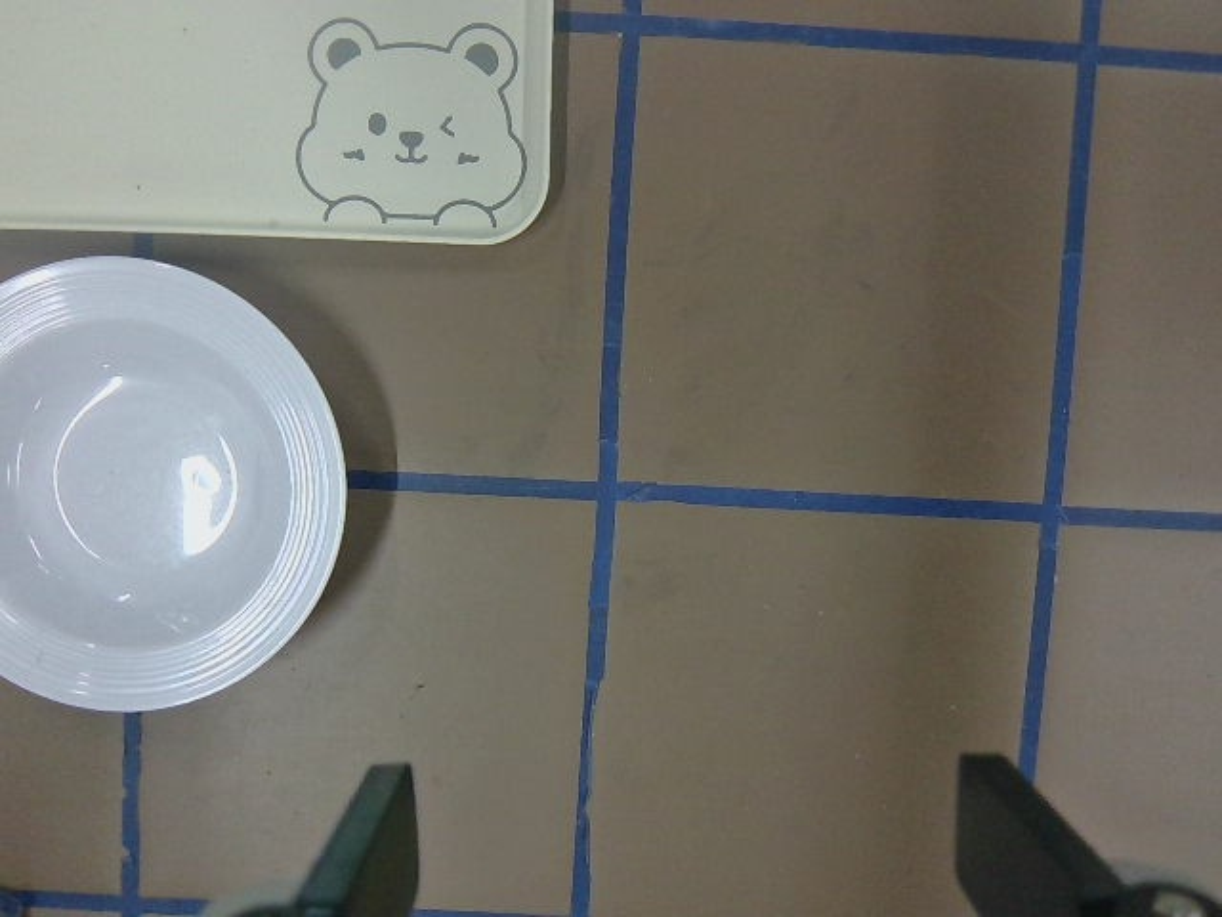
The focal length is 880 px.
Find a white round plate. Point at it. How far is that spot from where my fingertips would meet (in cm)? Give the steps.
Where the fingertips would meet: pixel (682, 784), depth ≈ 16.0 cm
White round plate: pixel (172, 457), depth ≈ 45.8 cm
Forward = object depth − fingertip depth = 45.8 − 16.0 = 29.8 cm
Right of the fingertips ≈ -24.5 cm
Down from the fingertips ≈ -5.7 cm
Distance = √(forward² + right² + down²) = √(29.8² + (-24.5)² + (-5.7)²) = 39.0 cm
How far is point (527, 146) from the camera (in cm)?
45.3
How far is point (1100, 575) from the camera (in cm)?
47.8
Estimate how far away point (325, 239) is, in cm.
45.5
